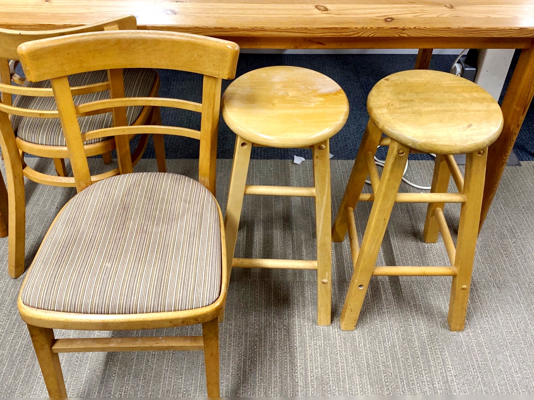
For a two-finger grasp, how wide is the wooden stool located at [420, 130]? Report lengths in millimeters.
277
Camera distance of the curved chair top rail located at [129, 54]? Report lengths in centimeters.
140.7
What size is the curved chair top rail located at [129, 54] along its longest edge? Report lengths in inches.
16.4
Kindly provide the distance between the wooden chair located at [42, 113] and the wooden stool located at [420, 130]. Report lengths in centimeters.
78.0
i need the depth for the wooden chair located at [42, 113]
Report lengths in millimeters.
1528
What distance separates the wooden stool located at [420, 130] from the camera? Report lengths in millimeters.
1458
